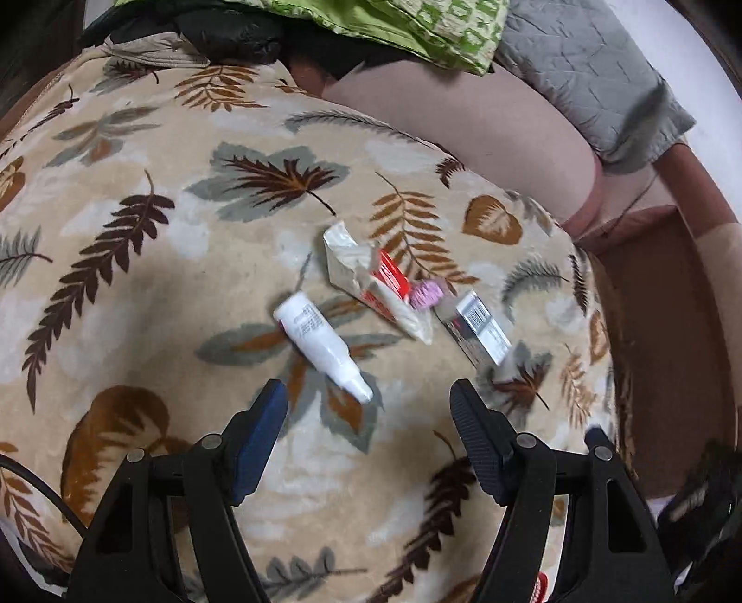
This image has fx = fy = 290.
**Question:** Width across the white bottle, please. Report lengths in millimetres. Number only.
**Answer:** 29

**Question:** How much distance separates the camera from the white bottle, in millimetres? Number only.
**Answer:** 200

**Question:** I want to know how far the leaf-print blanket at column 166, row 206 is from the camera. Report lengths in millimetres. Number only.
**Answer:** 198

